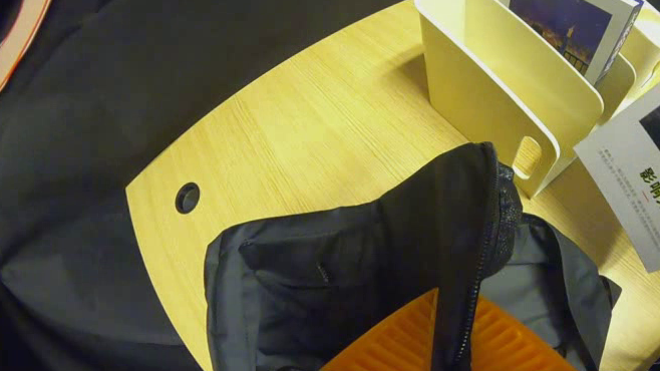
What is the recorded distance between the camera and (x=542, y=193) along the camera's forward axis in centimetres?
31.7

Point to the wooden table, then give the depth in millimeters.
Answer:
[311, 125], 469 millimeters

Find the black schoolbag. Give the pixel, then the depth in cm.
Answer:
[331, 276], 31.0 cm

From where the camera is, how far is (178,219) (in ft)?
1.620

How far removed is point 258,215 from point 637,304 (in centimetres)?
50.3

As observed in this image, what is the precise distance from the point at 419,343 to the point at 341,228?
244 millimetres

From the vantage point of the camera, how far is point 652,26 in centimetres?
21.0

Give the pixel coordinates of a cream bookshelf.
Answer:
(502, 76)

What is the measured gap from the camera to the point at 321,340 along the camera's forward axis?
284mm

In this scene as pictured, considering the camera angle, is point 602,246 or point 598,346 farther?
point 602,246

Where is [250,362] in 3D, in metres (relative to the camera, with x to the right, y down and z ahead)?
(-0.106, 0.208, 0.292)

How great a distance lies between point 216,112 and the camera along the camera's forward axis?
1.820ft

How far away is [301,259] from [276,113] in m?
0.282

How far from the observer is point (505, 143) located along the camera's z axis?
0.296 m

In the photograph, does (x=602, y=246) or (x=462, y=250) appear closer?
(x=462, y=250)

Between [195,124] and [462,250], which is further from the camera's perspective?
[195,124]

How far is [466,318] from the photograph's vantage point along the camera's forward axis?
99 millimetres

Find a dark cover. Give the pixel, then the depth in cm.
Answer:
(567, 20), 21.3 cm

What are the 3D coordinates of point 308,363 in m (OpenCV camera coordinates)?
(-0.038, 0.193, 0.272)

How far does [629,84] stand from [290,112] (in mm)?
474

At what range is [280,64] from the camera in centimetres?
55.0
